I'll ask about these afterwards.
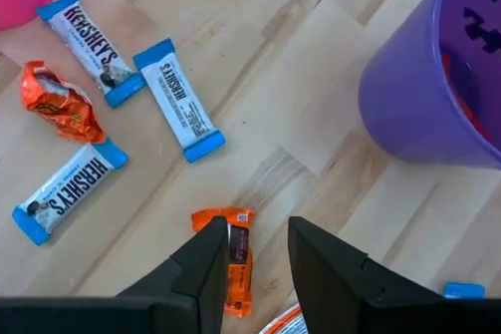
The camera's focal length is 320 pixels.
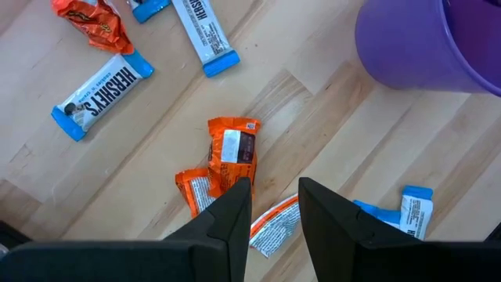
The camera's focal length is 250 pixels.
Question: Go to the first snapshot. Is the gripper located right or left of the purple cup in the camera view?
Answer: left

